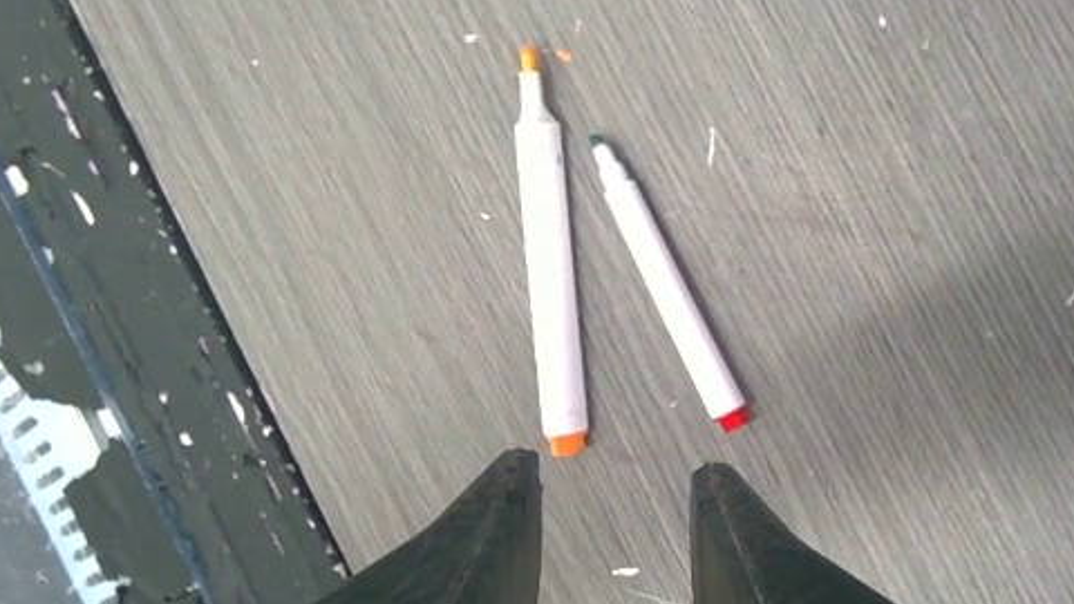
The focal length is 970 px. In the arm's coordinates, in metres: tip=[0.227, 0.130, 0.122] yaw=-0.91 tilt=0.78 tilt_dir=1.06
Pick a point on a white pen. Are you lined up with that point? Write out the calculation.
White pen: at (679, 309)
Going straight down, the gripper lands at: (772, 366)
Gap right in the image ~ -0.024 m
Gap up in the image ~ 0.015 m
Image right, in the arm's axes = (cos(yaw), sin(yaw)) = (cos(-0.91), sin(-0.91)) = (0.614, -0.790)
Image up, in the arm's axes = (-sin(yaw), cos(yaw)) = (0.790, 0.614)
Move = gap right * image right + gap up * image up = -0.024 * (0.614, -0.790) + 0.015 * (0.790, 0.614) = (-0.003, 0.028) m
Target = tip + move = (0.227, 0.130) + (-0.003, 0.028) = (0.224, 0.158) m
Distance to move = sqrt((-0.003)**2 + 0.028**2) = 0.028 m
Lined up (within 0.02 m)? 0.028 >= 0.02, so no
